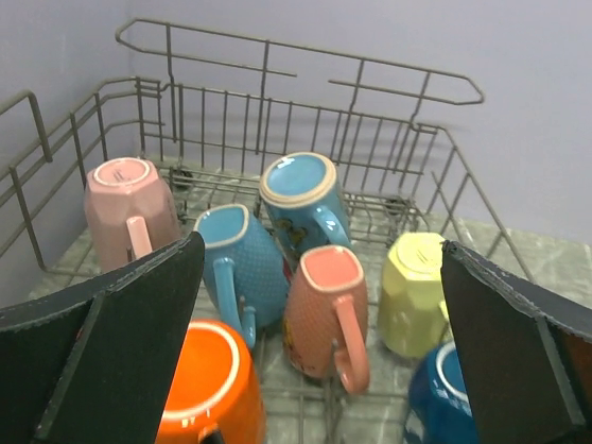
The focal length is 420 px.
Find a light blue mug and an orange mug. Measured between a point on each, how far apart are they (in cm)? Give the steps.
Light blue mug: pixel (246, 270), depth ≈ 35.8 cm
Orange mug: pixel (326, 309), depth ≈ 33.2 cm
Gap in the image plane ≈ 7.4 cm
Depth gap = 35.8 - 33.2 = 2.6 cm
Straight-line distance = √(gap in the image plane² + depth gap²) = √(7.4² + 2.6²) = 7.8 cm
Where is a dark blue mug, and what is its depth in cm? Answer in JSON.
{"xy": [439, 423], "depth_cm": 27.2}
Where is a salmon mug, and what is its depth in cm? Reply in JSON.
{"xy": [131, 211], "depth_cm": 37.0}
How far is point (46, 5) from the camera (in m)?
0.381
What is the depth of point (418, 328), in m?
0.383
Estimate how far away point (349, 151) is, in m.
0.645
